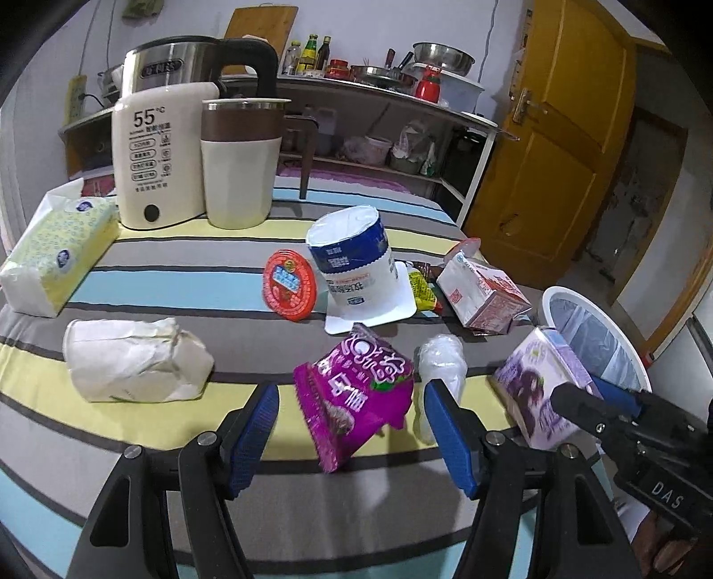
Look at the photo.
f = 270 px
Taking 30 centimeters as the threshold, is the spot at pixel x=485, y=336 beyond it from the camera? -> no
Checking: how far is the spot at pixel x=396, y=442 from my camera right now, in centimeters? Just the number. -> 13.5
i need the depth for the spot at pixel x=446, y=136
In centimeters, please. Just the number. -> 109.1
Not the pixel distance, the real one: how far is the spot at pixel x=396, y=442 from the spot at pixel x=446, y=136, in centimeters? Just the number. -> 140.4
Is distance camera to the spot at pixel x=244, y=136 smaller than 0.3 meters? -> yes
